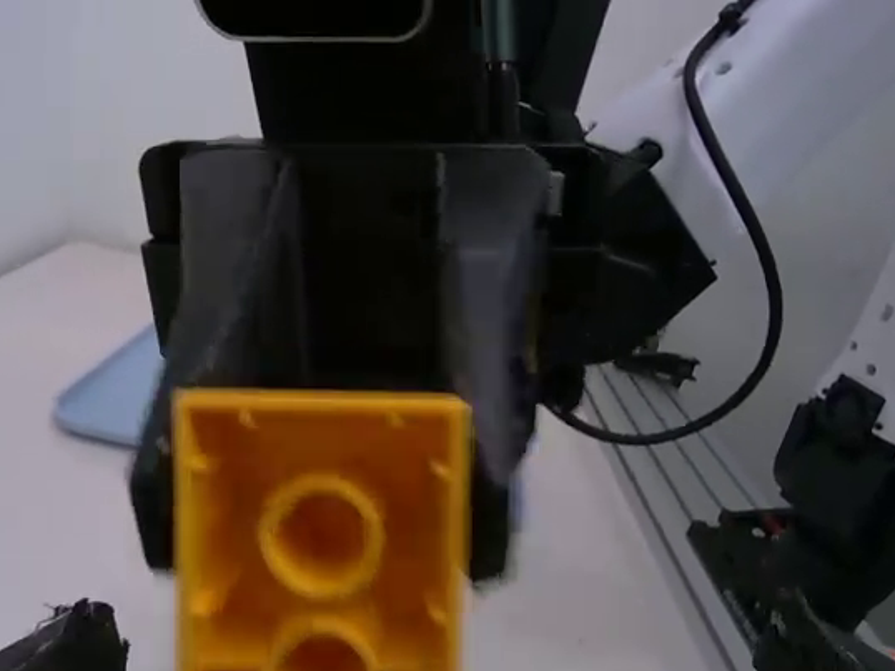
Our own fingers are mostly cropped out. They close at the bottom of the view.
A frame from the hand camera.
[request] whats the distance gripper tips -> the orange-yellow block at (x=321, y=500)
Answer in centimetres. A rough figure will do. Reply in plain English.
[reply] 4 cm, roughly.
